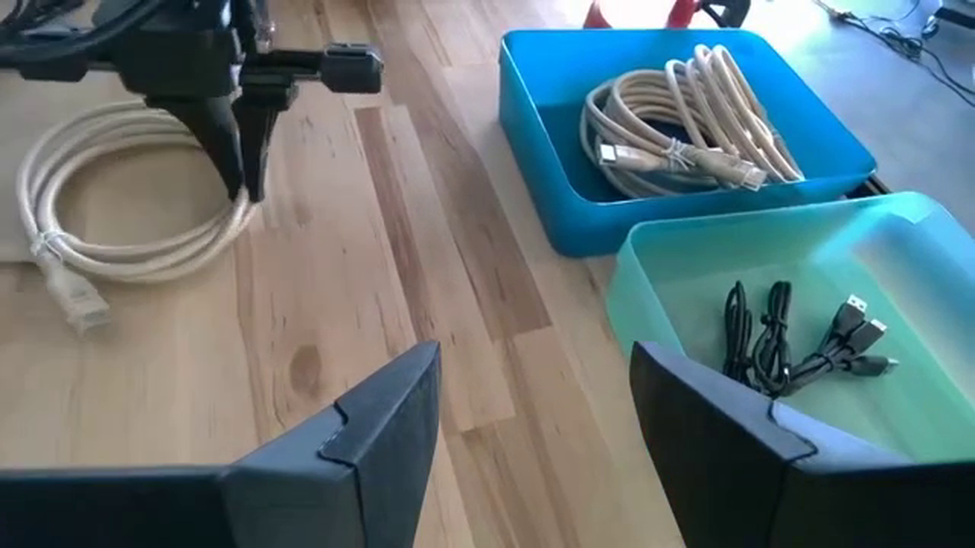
- Left or right of the gripper: the coil near (x=107, y=229)?
- Left, that's it.
- would 20 inches of forward travel leave the gripper short of the coil near (x=107, y=229)
- no
